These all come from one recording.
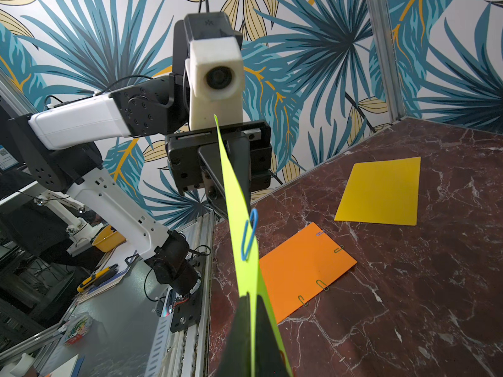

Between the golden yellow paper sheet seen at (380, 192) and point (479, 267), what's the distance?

21 centimeters

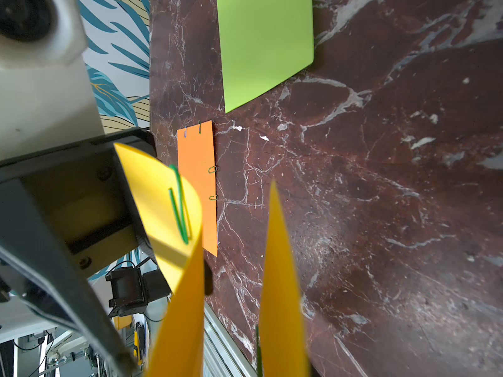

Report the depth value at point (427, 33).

14 centimeters

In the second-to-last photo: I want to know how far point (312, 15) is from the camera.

60 centimeters

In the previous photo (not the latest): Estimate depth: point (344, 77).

68 centimeters

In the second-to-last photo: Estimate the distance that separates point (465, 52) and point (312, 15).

37 centimeters

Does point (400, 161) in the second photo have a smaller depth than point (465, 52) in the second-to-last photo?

yes

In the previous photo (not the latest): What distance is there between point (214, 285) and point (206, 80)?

47 centimeters

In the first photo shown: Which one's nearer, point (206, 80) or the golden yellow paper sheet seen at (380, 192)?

point (206, 80)

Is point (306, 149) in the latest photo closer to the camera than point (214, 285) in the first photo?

yes

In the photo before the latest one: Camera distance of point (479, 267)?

30 centimeters

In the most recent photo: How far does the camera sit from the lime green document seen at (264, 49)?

24 centimeters

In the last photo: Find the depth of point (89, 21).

50 centimeters

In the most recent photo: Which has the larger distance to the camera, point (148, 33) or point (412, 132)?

point (148, 33)

